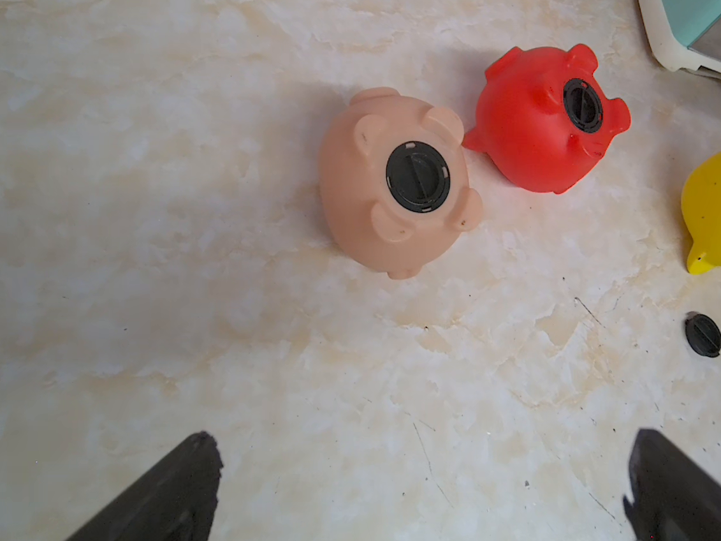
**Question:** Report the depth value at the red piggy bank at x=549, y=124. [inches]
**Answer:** Close to 12.8in.

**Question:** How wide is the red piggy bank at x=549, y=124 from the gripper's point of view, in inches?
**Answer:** I'd estimate 4.5in.

